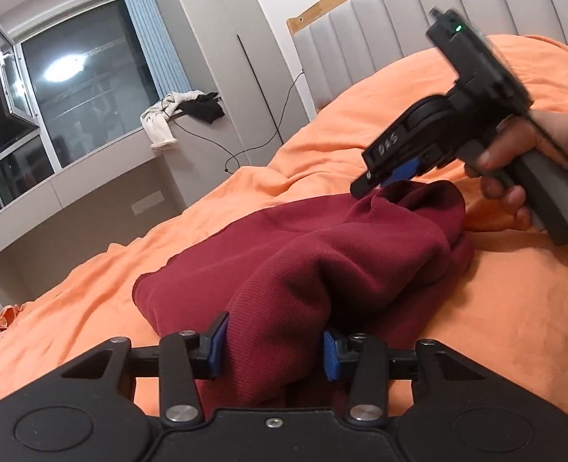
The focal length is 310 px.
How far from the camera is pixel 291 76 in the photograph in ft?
6.56

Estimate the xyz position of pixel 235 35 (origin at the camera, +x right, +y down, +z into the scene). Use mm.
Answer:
(-309, -1310, 1781)

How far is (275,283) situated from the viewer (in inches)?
4.65

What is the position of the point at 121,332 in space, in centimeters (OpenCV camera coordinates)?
(-17.3, 10.7, 29.0)

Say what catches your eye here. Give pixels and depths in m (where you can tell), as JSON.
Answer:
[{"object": "dark window", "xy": [74, 97]}, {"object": "padded grey headboard", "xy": [389, 25], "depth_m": 0.968}]

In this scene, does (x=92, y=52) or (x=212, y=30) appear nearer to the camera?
(x=212, y=30)

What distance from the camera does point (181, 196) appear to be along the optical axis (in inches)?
72.03

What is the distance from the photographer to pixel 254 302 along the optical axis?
0.12m

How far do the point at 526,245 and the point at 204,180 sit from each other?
180.7 cm

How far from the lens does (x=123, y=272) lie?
46.1 centimetres

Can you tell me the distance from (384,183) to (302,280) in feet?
0.53

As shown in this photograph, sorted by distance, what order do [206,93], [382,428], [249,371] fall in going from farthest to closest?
1. [206,93]
2. [249,371]
3. [382,428]

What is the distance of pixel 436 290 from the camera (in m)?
0.15

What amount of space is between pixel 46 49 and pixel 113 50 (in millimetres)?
647

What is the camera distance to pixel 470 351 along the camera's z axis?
0.406ft

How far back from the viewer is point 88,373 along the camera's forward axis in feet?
0.25

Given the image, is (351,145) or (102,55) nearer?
(351,145)

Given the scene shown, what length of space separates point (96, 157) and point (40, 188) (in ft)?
1.26
